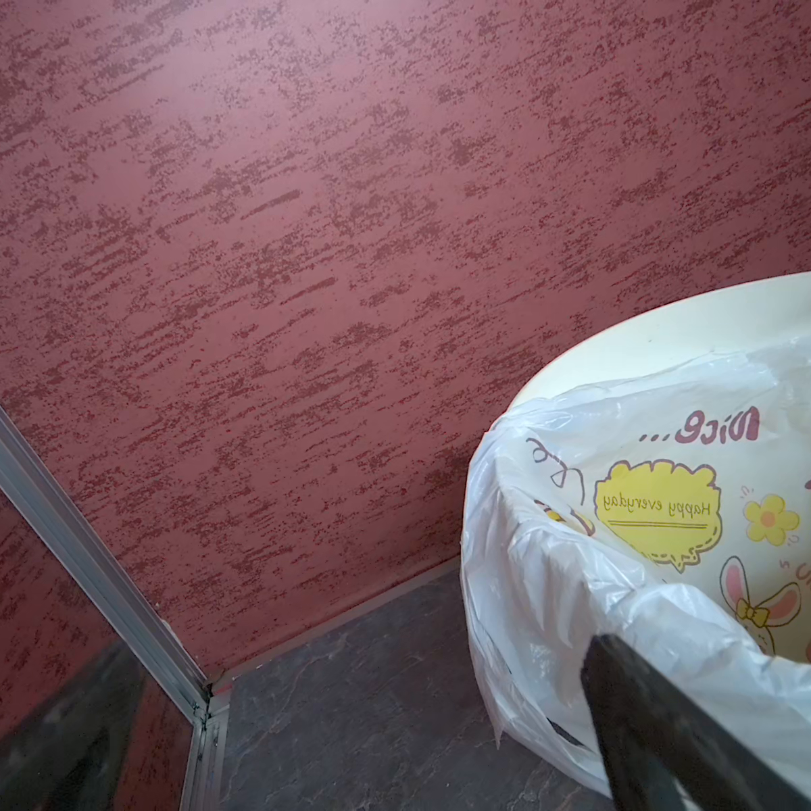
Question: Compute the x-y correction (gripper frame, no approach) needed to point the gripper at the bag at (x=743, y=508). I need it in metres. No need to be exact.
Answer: 0.26 m to the right and 0.12 m down.

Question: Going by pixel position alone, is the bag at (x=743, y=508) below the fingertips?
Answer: No.

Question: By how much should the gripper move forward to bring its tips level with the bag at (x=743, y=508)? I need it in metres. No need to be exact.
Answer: 0.19 m.

